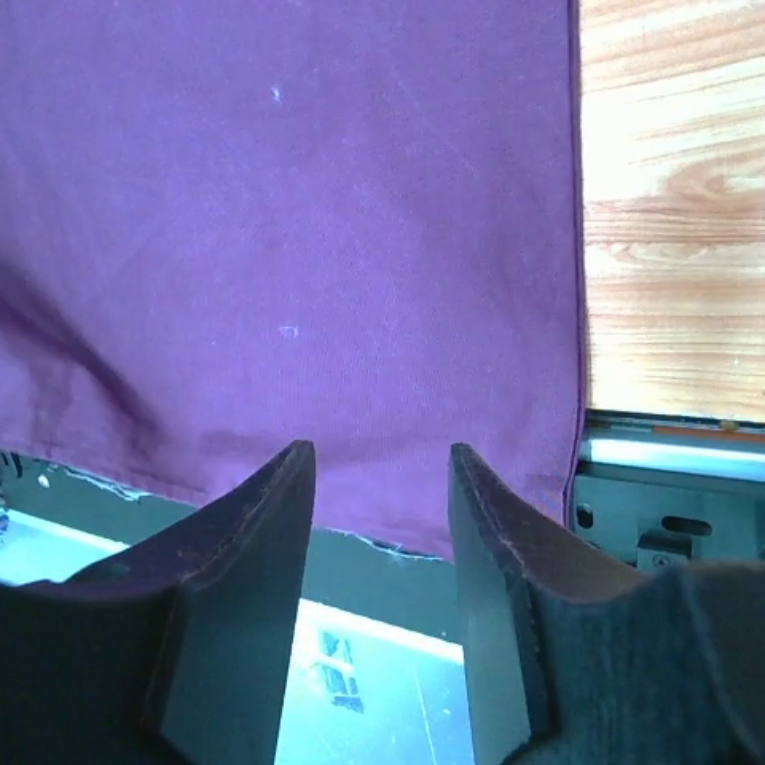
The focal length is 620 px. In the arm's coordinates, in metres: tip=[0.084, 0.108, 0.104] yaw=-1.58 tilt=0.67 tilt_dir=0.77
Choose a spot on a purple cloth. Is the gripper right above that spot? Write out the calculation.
Purple cloth: pixel (211, 231)
Where the gripper would land: (515, 343)
Error right in the image ≈ -0.144 m
Error up in the image ≈ 0.028 m
Image right, in the arm's axes = (cos(yaw), sin(yaw)) = (cos(-1.58), sin(-1.58)) = (-0.009, -1.000)
Image up, in the arm's axes = (-sin(yaw), cos(yaw)) = (1.000, -0.009)
Move = error right · image right + error up · image up = -0.144 · (-0.009, -1.000) + 0.028 · (1.000, -0.009) = (0.029, 0.144) m
Target = tip + move = (0.084, 0.108) + (0.029, 0.144) = (0.113, 0.252) m
Distance to move = √(0.029² + 0.144²) = 0.147 m
Lined up (within 0.02 m)? 0.147 ≥ 0.02, so no
